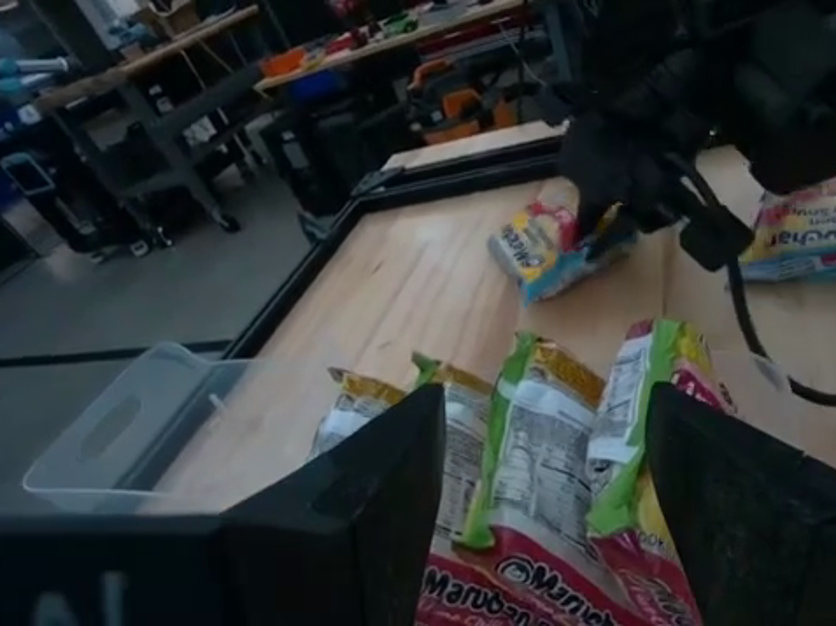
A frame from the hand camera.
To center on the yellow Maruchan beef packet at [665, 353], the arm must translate right.
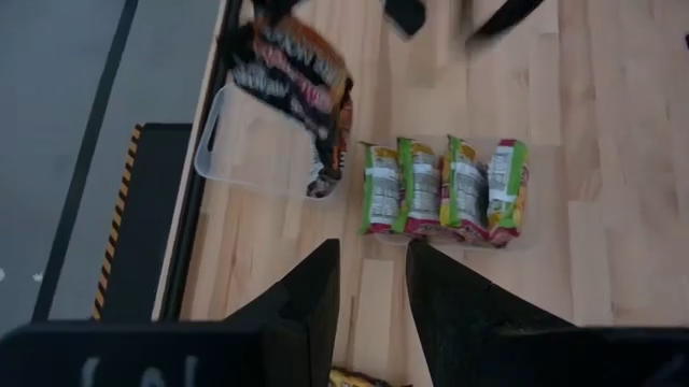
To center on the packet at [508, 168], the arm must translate right.
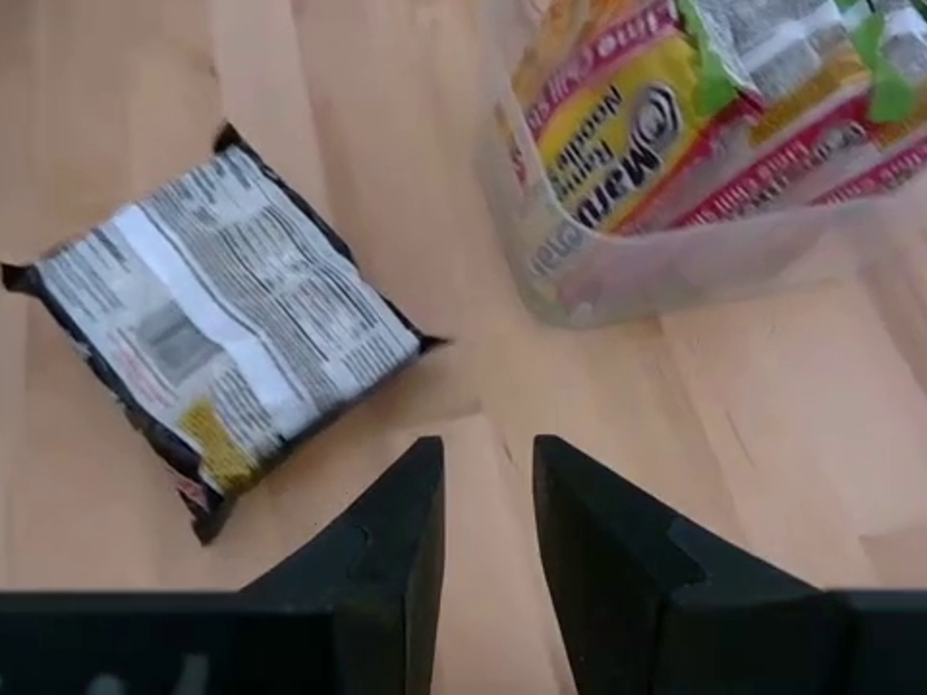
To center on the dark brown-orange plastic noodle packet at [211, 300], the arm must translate left.
